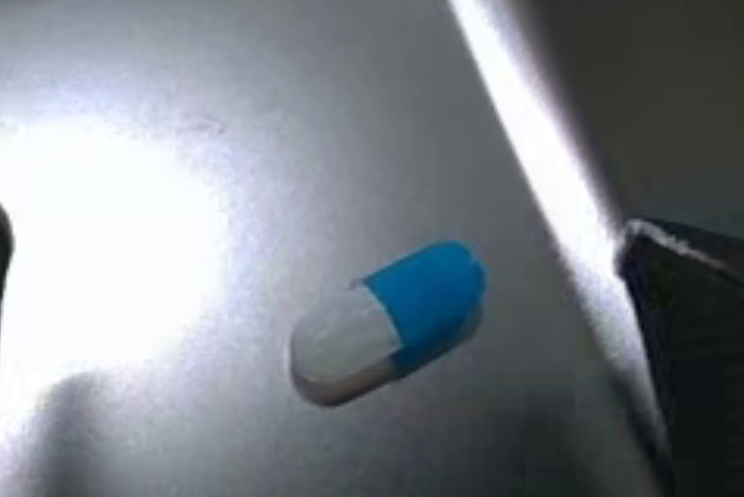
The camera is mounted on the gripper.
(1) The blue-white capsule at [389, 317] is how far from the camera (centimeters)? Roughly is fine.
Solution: 12
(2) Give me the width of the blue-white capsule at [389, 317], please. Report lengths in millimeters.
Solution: 10
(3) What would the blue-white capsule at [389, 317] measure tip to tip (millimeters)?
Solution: 21
